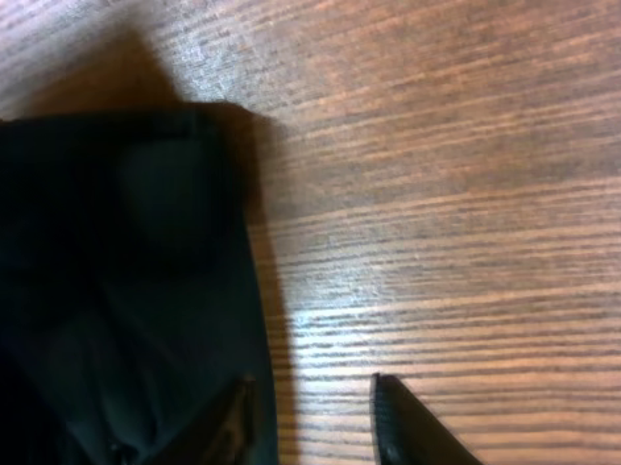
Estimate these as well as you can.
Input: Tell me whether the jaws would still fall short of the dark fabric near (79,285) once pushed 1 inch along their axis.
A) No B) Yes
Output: B)
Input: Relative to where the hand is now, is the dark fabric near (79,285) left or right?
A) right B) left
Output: B)
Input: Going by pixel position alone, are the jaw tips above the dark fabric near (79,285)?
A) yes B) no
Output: B)
